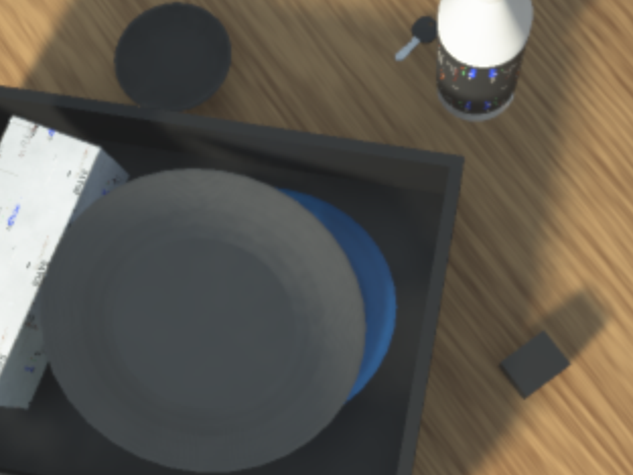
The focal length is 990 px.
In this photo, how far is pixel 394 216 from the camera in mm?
804

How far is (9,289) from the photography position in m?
0.708

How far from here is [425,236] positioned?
79.8 cm

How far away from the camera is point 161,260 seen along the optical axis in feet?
2.441

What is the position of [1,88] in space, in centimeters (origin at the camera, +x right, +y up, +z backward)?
(-25.0, 11.8, -78.8)

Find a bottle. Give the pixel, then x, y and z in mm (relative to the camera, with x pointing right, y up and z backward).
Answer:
(481, 39), at (116, 138, -690)

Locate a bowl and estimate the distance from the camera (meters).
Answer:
(173, 57), 0.859 meters

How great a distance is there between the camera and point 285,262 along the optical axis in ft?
2.513

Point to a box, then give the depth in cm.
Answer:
(7, 266), 71.1 cm

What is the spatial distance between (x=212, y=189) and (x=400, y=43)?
0.706 feet

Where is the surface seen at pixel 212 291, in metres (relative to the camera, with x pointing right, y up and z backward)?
(-0.079, -0.041, -0.743)

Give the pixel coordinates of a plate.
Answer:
[203, 319]

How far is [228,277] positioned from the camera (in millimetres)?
752

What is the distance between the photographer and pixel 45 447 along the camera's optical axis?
0.786 m

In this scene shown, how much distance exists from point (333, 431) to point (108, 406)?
0.607 ft

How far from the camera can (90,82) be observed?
86.5 cm
